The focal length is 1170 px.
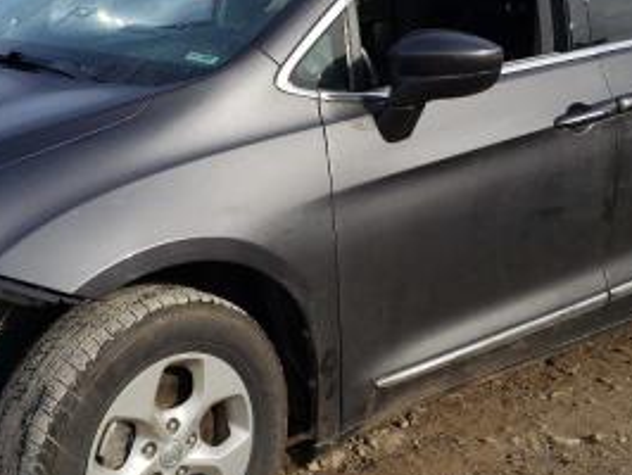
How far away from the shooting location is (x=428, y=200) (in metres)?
3.20

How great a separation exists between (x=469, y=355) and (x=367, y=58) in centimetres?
91

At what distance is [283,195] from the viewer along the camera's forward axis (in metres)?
2.92

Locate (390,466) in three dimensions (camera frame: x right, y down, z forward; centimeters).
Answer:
(23, 70, 363)

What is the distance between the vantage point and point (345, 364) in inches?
124

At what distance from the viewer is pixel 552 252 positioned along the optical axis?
3.56 meters

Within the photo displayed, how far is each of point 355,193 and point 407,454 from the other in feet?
3.45

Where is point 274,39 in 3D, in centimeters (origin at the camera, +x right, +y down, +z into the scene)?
(-11, -51, 303)

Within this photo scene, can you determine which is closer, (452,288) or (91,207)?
(91,207)

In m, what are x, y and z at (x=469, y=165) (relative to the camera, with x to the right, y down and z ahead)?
(0.43, -0.20, 3.27)

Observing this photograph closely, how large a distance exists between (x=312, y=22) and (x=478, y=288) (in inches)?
36.0

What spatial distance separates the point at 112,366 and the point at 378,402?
0.89m

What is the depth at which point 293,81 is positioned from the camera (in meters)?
3.01

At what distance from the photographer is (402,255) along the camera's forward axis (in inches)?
125

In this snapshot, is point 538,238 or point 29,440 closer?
point 29,440

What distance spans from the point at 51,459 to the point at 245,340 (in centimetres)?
55

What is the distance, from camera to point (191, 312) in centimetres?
279

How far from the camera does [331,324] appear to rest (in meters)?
3.08

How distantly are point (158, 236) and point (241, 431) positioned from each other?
583mm

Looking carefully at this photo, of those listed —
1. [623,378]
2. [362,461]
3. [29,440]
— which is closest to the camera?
[29,440]

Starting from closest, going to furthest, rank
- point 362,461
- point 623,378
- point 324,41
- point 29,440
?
point 29,440 < point 324,41 < point 362,461 < point 623,378

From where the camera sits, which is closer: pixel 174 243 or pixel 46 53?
pixel 174 243

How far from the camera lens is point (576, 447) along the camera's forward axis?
149 inches
